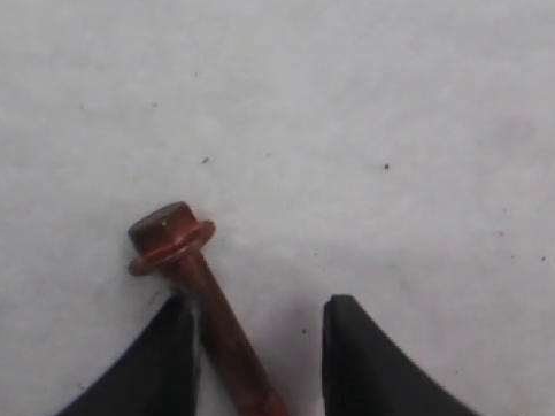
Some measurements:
The distance between the lens and point (360, 163) is 14 cm.
Between point (77, 48) and point (514, 328), the nearer to the camera turns out to be point (77, 48).
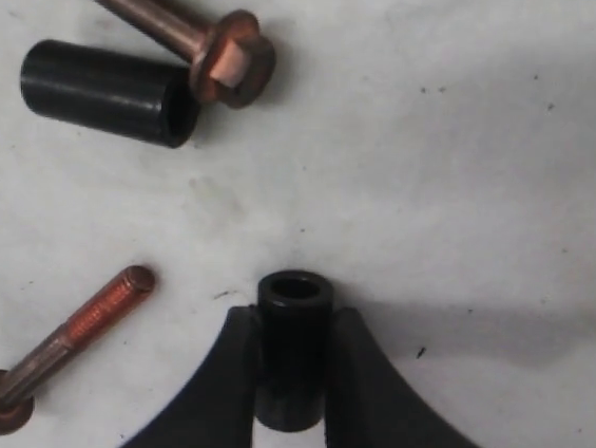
The distance between the lens and point (131, 143) is 13 cm.
Between point (420, 403) and point (316, 246), the nearer to the camera turns out to be point (420, 403).
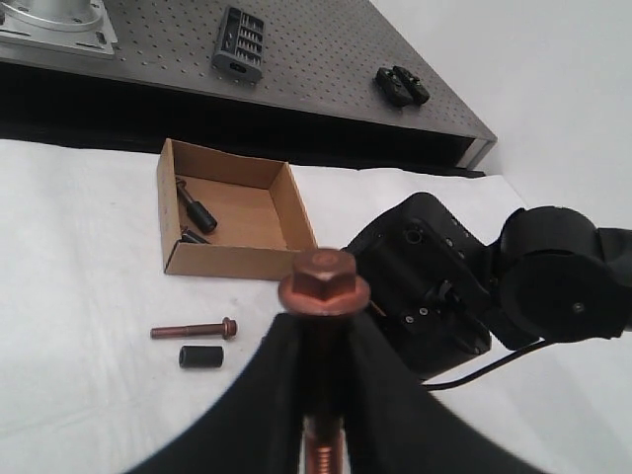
The distance between the lens and point (513, 64) is 97 cm.
Between point (497, 296) and point (604, 39), the nearer to the camera turns out to be point (497, 296).
